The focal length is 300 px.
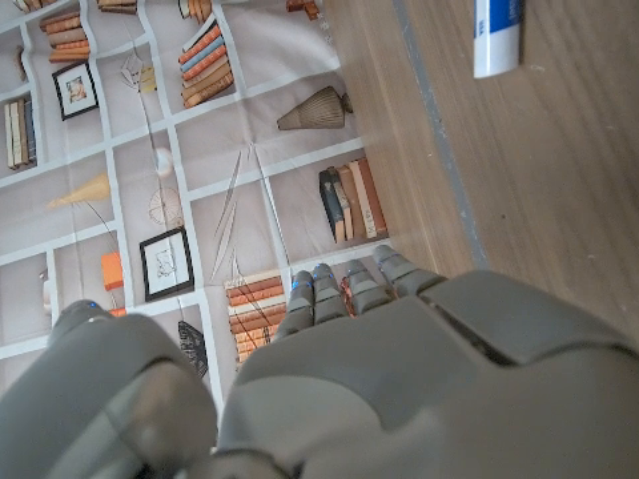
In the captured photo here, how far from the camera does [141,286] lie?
1.687 feet

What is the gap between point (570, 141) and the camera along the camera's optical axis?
0.471 feet

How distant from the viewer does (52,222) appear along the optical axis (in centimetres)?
54.7

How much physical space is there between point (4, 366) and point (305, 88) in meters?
0.75

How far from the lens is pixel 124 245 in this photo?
0.53 meters

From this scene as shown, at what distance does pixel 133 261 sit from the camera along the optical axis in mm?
522

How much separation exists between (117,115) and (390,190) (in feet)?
1.83

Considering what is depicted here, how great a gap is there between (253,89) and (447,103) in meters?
0.43

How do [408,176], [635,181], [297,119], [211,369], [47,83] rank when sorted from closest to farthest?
[635,181], [408,176], [211,369], [297,119], [47,83]

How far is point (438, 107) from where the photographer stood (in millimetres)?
244

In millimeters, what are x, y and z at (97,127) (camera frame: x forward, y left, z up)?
(573, 460, 214)

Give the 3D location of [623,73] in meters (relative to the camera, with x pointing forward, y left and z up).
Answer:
(0.117, -0.105, 0.053)

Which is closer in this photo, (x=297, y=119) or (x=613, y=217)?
(x=613, y=217)

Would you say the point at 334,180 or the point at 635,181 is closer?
the point at 635,181

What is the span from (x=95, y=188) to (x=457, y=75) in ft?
2.09

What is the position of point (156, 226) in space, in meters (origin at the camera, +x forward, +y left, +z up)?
(0.530, 0.309, 0.022)

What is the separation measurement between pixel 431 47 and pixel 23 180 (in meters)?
0.79

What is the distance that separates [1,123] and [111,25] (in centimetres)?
31.8

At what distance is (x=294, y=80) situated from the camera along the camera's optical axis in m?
0.55

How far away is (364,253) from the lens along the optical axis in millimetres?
509

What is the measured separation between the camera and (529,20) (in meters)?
0.15

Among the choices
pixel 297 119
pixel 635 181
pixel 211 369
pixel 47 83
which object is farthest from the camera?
pixel 47 83

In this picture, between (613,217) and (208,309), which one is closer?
(613,217)
